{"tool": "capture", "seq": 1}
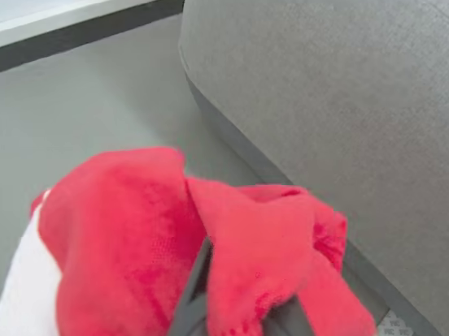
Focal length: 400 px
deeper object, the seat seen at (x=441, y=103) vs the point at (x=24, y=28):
The point at (x=24, y=28)
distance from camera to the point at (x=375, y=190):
36.9 centimetres
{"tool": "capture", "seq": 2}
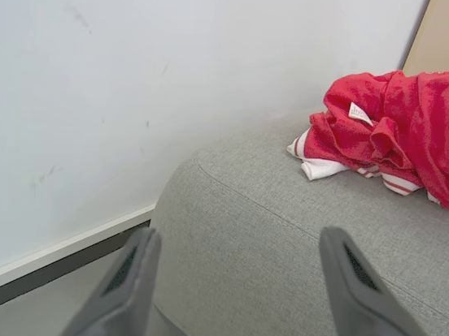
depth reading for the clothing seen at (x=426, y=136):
39.4 centimetres
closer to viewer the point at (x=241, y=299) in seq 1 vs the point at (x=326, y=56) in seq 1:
The point at (x=241, y=299) in seq 1
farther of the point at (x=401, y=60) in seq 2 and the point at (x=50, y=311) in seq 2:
The point at (x=401, y=60) in seq 2
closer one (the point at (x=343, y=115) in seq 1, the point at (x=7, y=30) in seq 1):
The point at (x=343, y=115) in seq 1
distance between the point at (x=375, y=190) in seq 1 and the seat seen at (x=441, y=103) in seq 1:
9.9 centimetres
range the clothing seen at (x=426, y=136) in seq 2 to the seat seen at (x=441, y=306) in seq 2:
16.6 centimetres
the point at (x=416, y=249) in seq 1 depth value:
36.3 centimetres
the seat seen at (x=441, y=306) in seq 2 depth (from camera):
32.9 centimetres
